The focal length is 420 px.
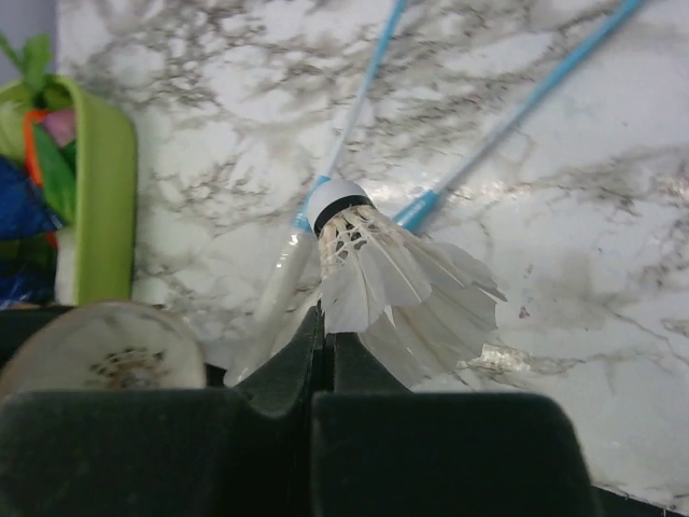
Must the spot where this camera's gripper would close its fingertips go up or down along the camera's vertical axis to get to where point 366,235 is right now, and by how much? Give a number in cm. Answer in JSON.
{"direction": "up", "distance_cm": 2.8}

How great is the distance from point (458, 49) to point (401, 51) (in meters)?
0.048

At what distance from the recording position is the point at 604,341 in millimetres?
272

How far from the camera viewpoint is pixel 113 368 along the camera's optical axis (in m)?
0.184

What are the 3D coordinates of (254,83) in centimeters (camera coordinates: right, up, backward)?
(-9.4, 17.9, -42.6)

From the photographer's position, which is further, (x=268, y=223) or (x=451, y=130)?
(x=268, y=223)

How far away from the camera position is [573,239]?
279 millimetres

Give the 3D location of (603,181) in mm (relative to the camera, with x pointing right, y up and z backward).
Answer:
(165, 51, -269)

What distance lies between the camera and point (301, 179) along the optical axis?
15.66 inches

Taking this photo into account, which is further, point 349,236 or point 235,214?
point 235,214

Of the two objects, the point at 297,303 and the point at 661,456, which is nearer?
the point at 661,456

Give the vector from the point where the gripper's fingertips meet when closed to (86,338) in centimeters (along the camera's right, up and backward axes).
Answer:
(-9.9, -1.2, -1.9)

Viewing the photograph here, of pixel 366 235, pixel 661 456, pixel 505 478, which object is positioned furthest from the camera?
pixel 661 456

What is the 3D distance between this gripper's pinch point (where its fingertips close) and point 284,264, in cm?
21.3

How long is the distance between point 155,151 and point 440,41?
363 millimetres

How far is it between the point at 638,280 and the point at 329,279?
225 mm

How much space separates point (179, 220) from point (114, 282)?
12.1 centimetres

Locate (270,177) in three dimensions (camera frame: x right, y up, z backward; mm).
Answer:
(-76, 83, -418)

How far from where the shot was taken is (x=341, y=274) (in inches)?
5.33

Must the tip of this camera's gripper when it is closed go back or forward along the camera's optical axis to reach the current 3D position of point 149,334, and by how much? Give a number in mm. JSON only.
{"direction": "forward", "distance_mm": 28}

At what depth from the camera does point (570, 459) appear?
31 millimetres

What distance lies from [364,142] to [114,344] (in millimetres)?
255

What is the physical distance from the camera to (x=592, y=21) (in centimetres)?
27.0

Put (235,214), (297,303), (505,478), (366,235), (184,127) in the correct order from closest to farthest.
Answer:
(505,478) → (366,235) → (297,303) → (235,214) → (184,127)

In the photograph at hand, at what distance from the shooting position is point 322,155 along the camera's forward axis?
38.4cm

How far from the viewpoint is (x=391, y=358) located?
14.7 cm

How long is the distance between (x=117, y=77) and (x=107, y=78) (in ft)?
0.088
